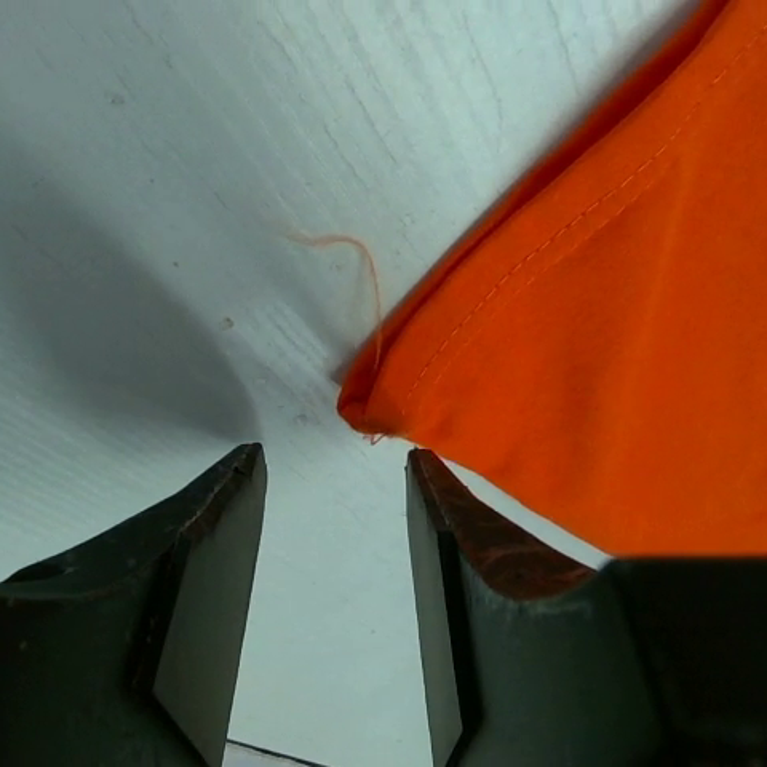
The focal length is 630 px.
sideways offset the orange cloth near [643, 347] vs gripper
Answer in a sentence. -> Measured sideways from the fingers, the position of the orange cloth near [643, 347] is 8.2 cm to the right.
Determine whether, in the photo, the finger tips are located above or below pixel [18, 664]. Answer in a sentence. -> The finger tips appear above pixel [18, 664] in the photo.
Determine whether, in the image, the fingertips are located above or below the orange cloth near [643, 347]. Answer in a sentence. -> In the image, the fingertips are below the orange cloth near [643, 347].
